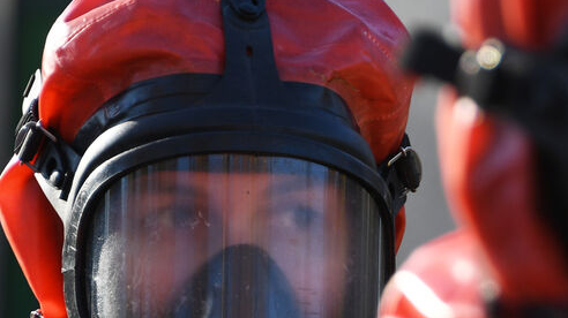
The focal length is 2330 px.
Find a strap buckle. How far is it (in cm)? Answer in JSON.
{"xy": [42, 143], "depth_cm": 138.3}
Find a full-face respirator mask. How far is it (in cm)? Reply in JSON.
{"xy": [219, 254], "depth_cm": 132.7}
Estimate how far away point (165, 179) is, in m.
1.329
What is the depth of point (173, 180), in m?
1.328
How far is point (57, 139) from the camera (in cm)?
138.4
